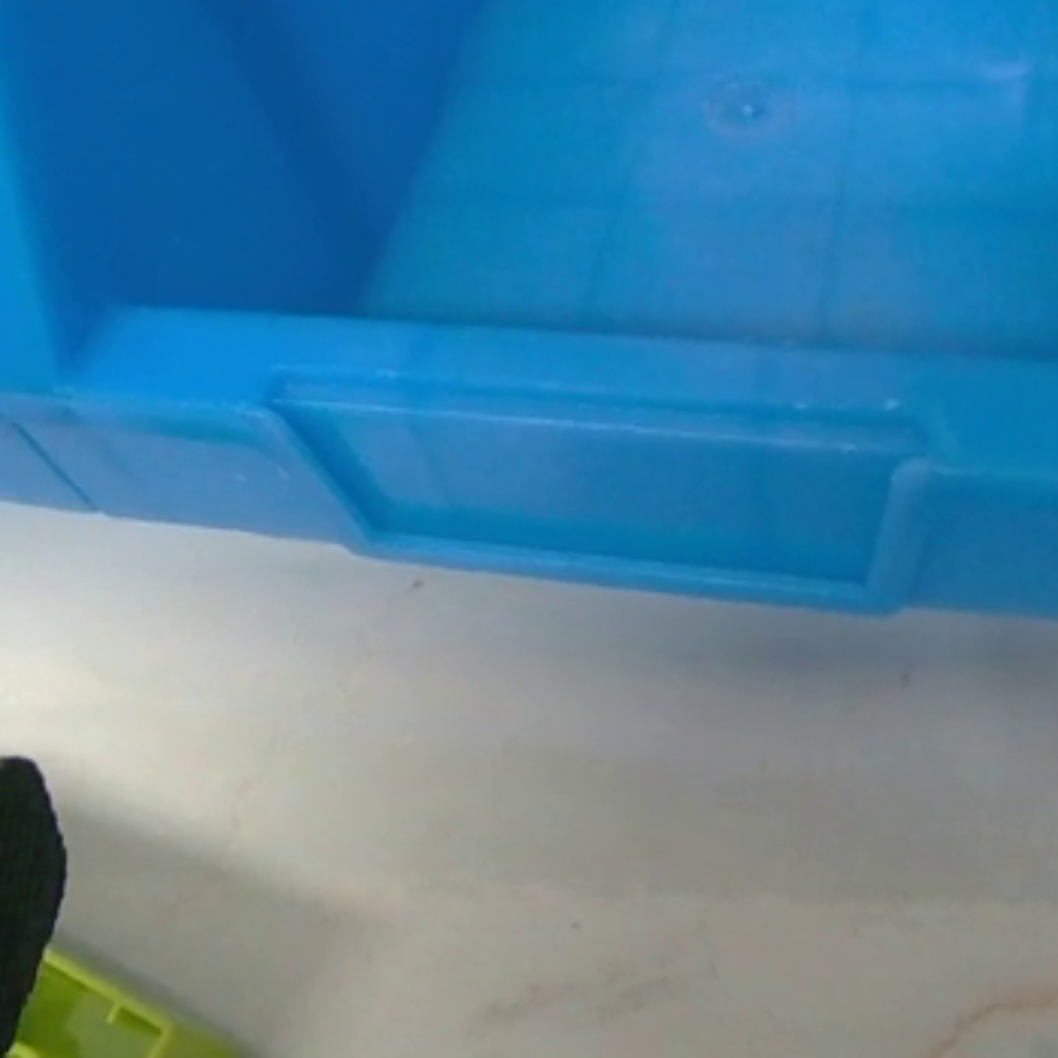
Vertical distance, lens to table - 15.5 cm.
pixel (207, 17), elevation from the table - 6.6 cm.
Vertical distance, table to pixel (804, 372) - 5.4 cm.
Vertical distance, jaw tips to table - 6.1 cm.
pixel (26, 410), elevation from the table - 5.0 cm.
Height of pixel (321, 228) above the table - 2.4 cm.
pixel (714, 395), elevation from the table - 5.4 cm.
